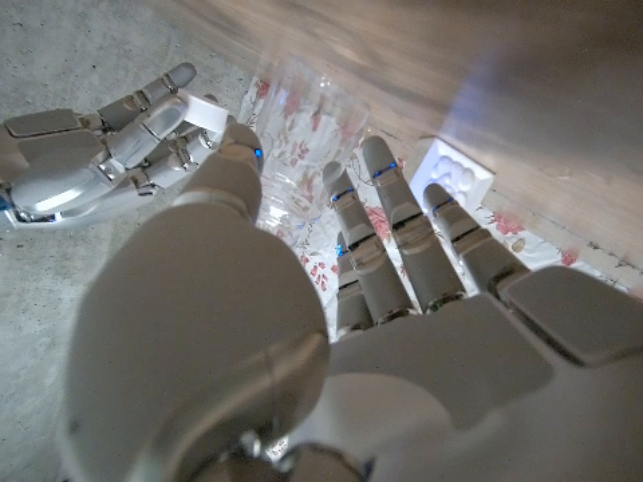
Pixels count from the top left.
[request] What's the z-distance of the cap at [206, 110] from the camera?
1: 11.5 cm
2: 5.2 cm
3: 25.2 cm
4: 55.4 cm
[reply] 3
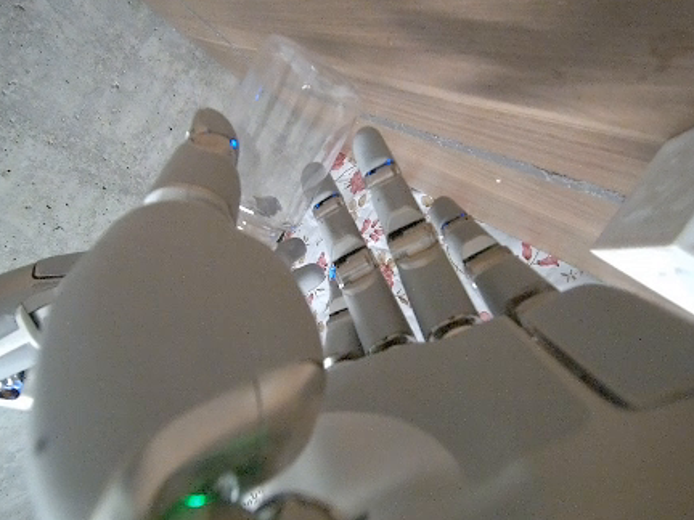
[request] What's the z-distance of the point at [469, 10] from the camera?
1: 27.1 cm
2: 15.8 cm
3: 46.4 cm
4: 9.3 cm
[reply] 2
